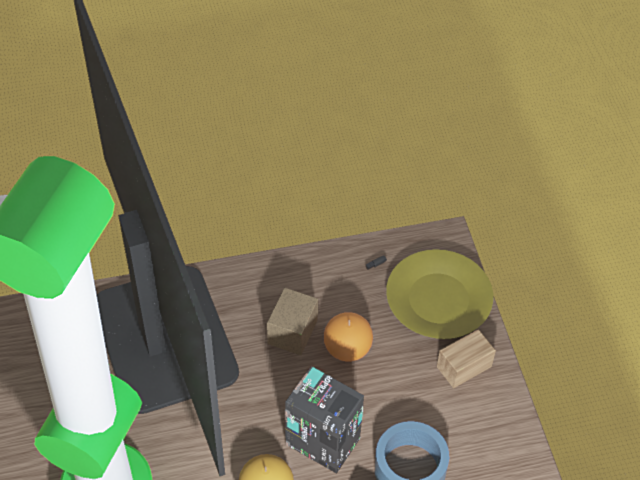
Estimate depth: pixel (309,372). Answer in feet. Reply in plain English.
Answer:
About 5.4 ft.
What's the range from the camera to the block located at (465,358), in feet? Reply in plain English.
Answer:
It's about 5.7 ft away.
Let me know how far beyond the box located at (323,419) pixel (462,204) sits along the viewing direction. Answer in feet. Reply in plain English.
Answer:
Around 4.2 ft deeper.
Estimate the true distance between the box located at (323,419) and the monitor located at (154,279). Answer in feet. Reply in plain English.
Answer:
Close to 1.0 ft.
Is the monitor located at (154,279) less than 3 ft from the camera? Return a boolean.
Answer:
False
How far does pixel (427,331) lie from the point of view of this shot, in feet? Reply in plain English.
Answer:
I'd estimate 5.9 ft.
I want to know how far pixel (111,129) is from the camera. Answer in feet. Reply in plain English.
Answer:
Maybe 5.3 ft.
Estimate depth: pixel (154,388). Answer in feet. Reply in plain English.
Answer:
Estimated at 5.7 ft.
